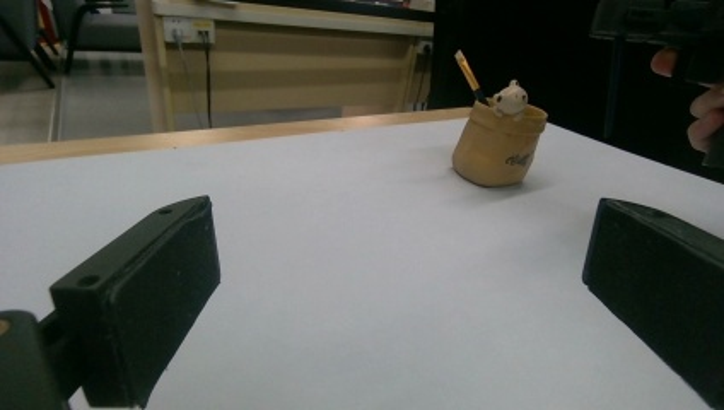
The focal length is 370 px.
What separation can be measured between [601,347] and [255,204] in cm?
25.8

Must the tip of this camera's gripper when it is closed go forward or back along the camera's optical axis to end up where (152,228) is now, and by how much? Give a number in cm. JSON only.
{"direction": "back", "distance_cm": 3.8}

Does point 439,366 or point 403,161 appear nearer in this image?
point 439,366

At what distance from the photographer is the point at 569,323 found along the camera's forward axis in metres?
0.230

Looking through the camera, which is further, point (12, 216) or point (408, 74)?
point (408, 74)

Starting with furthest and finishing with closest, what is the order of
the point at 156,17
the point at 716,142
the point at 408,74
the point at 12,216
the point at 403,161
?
the point at 408,74 > the point at 156,17 > the point at 403,161 > the point at 716,142 > the point at 12,216

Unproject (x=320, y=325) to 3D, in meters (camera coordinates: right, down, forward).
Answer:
(-0.023, 0.066, 0.204)

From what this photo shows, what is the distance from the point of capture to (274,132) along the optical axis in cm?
50.3

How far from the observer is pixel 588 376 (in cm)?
19.7

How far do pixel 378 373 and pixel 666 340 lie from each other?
0.135 meters

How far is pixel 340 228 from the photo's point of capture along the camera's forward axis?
0.289 m

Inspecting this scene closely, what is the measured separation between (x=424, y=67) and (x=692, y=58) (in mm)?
1791

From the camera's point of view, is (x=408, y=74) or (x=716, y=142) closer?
(x=716, y=142)

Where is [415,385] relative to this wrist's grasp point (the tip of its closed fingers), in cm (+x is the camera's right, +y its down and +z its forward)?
(1.6, 8.6, 6.8)

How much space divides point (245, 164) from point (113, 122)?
2.347 m

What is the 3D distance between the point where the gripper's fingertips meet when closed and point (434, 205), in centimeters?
23.6

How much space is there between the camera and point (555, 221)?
0.345 m

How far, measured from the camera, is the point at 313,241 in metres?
0.269

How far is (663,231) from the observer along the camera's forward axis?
0.074 meters

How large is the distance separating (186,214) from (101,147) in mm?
399

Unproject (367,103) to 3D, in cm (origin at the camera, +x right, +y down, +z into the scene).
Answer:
(3.2, -52.8, 192.7)

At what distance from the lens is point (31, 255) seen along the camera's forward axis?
0.219 m

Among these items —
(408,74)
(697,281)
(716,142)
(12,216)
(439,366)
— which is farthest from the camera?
(408,74)

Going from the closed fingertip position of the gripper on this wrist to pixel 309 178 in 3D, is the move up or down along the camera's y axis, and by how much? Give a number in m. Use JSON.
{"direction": "up", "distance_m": 0.027}

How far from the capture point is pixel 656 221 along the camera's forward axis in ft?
0.255

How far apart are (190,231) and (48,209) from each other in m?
0.257

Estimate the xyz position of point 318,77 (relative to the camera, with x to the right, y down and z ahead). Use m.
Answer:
(-0.200, -0.588, 1.711)
